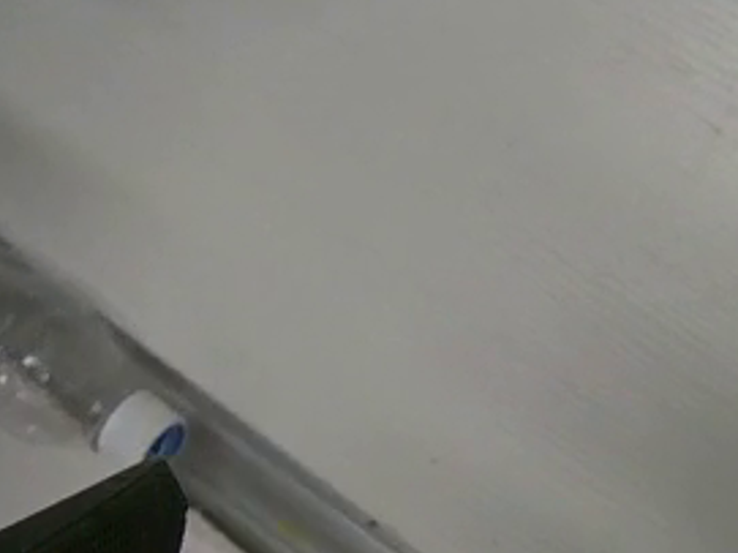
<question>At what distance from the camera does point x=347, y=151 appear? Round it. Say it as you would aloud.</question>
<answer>Forty-one centimetres.</answer>
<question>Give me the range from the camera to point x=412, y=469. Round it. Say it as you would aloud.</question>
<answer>Forty-one centimetres.</answer>
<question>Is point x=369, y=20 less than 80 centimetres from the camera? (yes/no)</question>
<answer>Yes.</answer>
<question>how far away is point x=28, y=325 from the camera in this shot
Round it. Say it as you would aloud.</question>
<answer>Fifty centimetres.</answer>
